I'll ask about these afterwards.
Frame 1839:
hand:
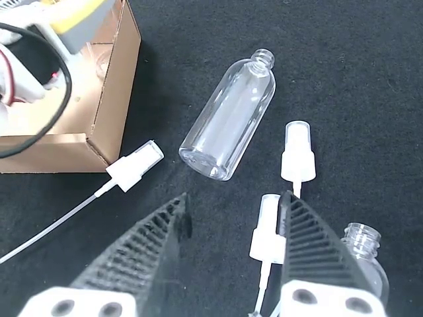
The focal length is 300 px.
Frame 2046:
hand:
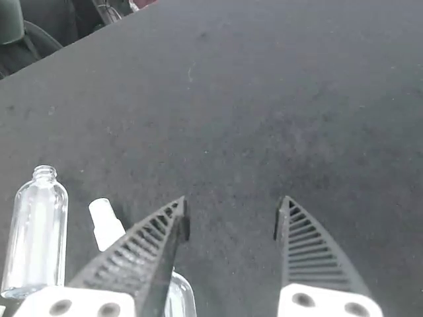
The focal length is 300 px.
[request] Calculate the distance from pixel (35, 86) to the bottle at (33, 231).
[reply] roughly 7.4 inches
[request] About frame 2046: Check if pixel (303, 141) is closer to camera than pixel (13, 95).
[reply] yes
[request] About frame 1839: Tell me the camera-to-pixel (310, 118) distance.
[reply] roughly 9.1 inches
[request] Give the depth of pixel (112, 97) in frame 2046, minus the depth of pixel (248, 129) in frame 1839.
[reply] 3.8 inches
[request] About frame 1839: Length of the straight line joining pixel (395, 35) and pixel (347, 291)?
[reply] roughly 10.0 inches
